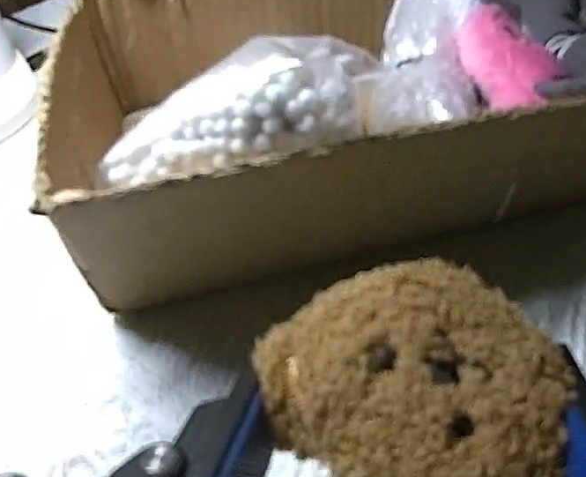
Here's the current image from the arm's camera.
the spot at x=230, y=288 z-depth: 7.4 in.
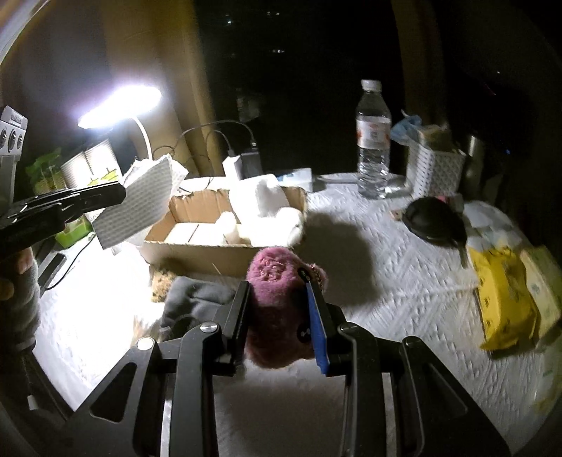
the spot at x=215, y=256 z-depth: 10.0 in.
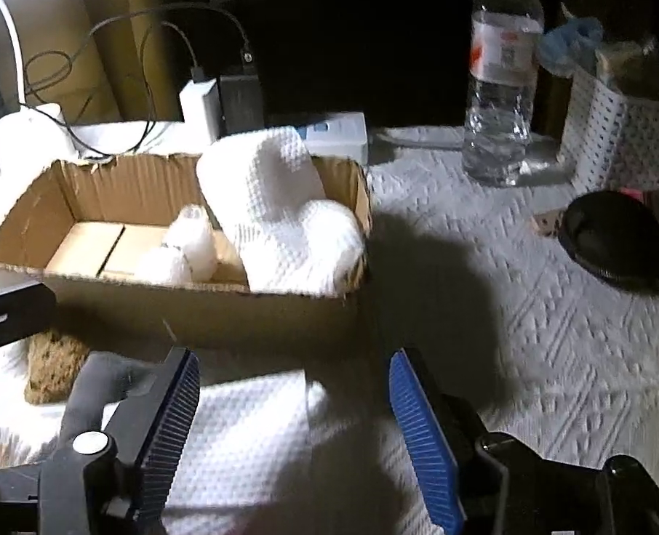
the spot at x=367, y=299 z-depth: 12.0 in.
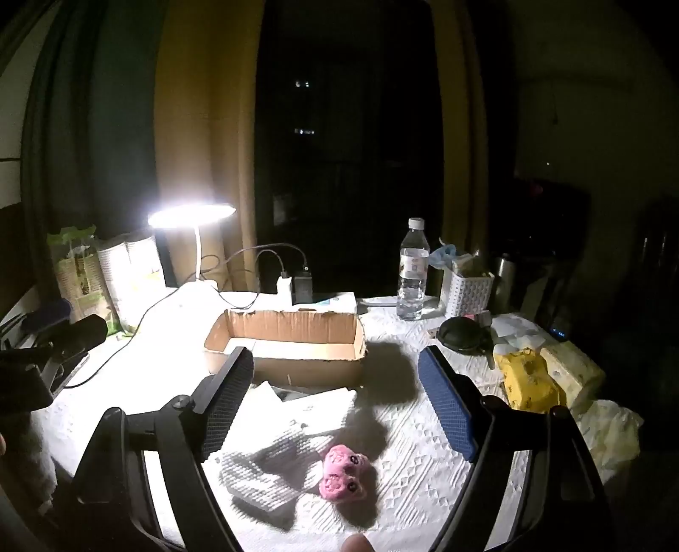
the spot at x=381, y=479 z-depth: 9.4 in.
